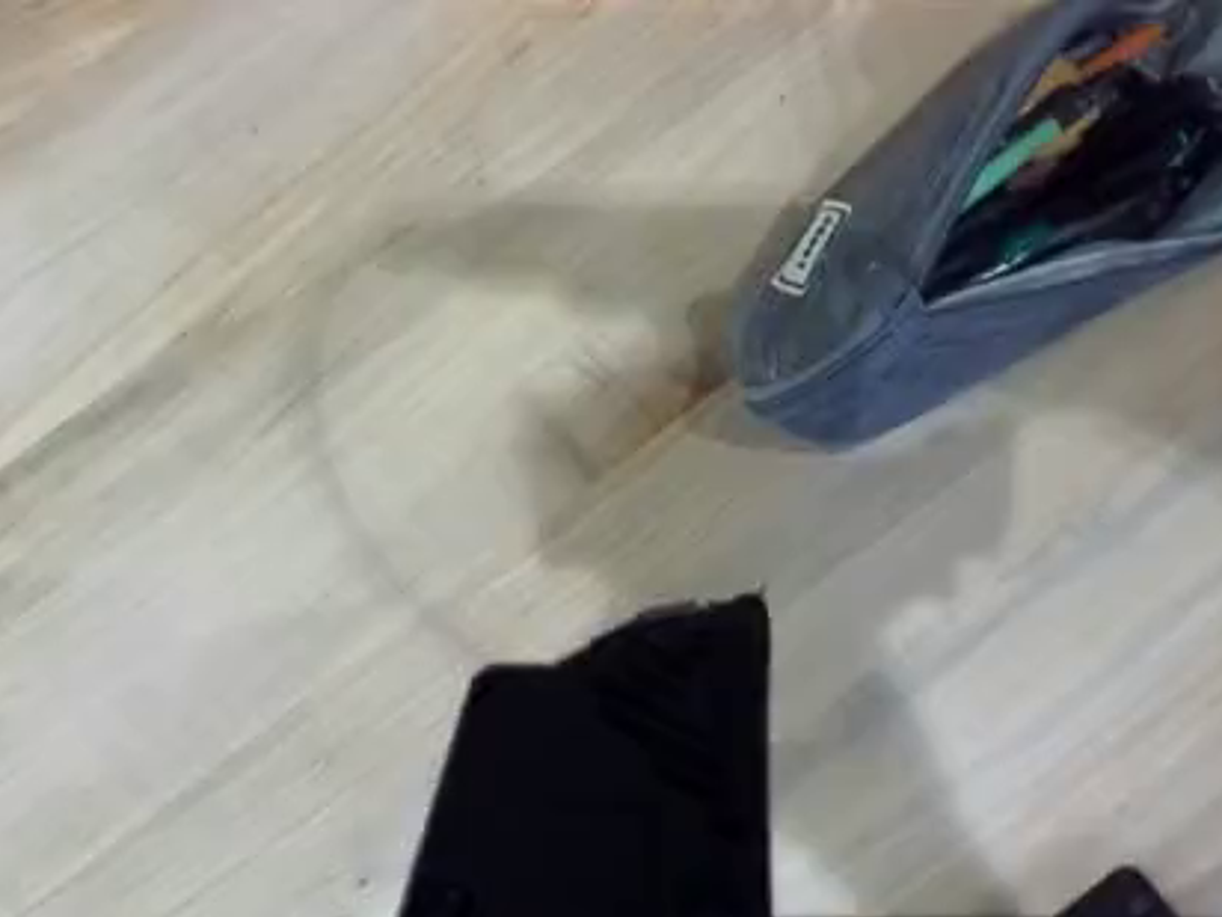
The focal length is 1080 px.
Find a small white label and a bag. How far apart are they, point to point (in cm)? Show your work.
Small white label: at (796, 271), depth ≈ 39.5 cm
Bag: at (855, 351), depth ≈ 36.3 cm
Offset in the image plane ≈ 4.0 cm
Depth offset = 39.5 − 36.3 = 3.2 cm
Straight-line distance = √(offset in the image plane² + depth offset²) = √(4.0² + 3.2²) = 5.1 cm
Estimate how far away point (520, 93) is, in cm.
41.0
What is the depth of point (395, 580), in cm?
43.4
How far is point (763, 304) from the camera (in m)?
0.41
